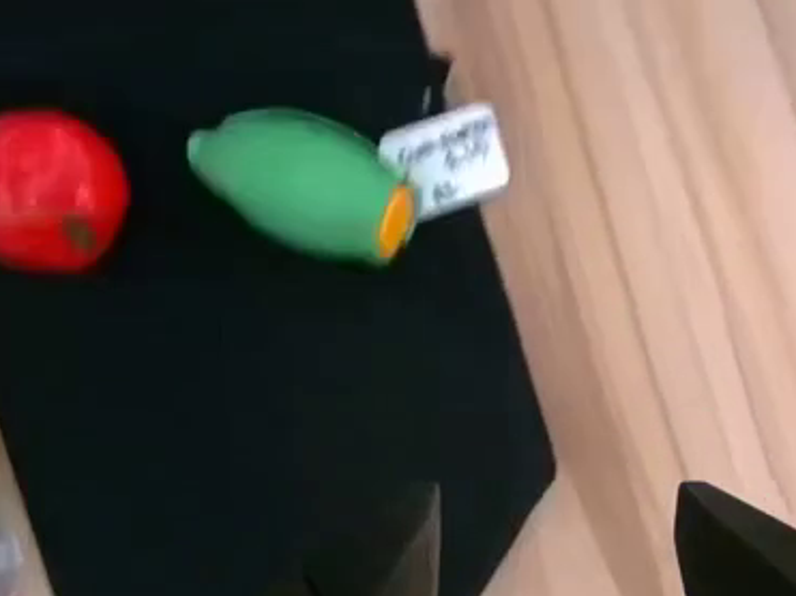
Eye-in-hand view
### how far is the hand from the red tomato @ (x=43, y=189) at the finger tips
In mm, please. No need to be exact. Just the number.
253

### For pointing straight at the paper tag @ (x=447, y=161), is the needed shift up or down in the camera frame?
up

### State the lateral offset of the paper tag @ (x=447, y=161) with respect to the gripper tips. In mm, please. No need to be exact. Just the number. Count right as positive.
-33

